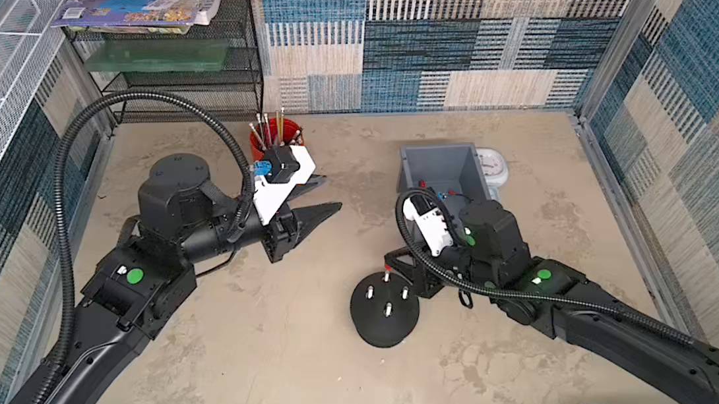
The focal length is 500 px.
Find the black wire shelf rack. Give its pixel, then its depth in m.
(200, 70), 0.957 m
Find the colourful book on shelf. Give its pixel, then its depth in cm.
(175, 9), 83.1 cm
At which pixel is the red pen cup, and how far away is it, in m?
(274, 134), 1.022 m
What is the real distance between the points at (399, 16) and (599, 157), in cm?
59.8
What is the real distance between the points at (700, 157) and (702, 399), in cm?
60.3
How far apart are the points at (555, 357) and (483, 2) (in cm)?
69.9
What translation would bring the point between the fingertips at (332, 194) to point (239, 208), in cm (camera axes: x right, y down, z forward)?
-10.4, 1.2, -6.9
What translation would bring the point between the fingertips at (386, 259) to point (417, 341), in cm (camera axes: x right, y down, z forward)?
6.5, 16.0, 8.5
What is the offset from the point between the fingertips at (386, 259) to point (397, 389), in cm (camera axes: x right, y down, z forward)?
2.3, 22.4, 3.7
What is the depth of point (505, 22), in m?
1.084
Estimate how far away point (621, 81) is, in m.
1.128
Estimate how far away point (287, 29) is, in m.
1.086
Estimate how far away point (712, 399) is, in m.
0.440
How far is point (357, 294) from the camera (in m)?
0.865
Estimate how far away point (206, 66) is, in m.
0.956
